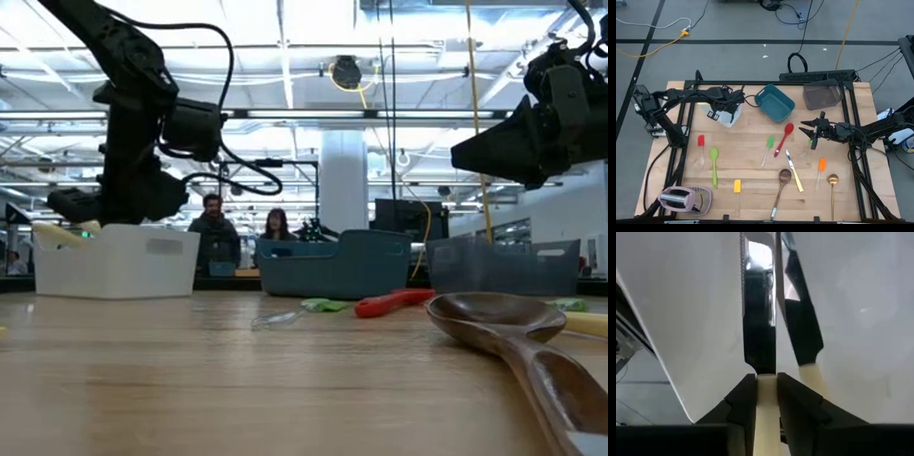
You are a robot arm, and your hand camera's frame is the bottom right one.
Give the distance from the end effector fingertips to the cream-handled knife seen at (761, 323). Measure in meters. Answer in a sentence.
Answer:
The cream-handled knife seen at (761, 323) sits 0.03 meters from the gripper's fingertips.
